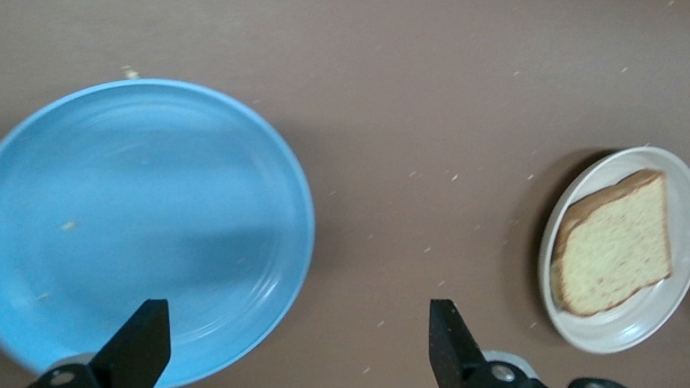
* **fingertips to the slice:** 14.1 inches
* **left or right the plate at pixel (615, 330):** right
* **Gripper-view vertical move to the plate at pixel (615, 330):** down
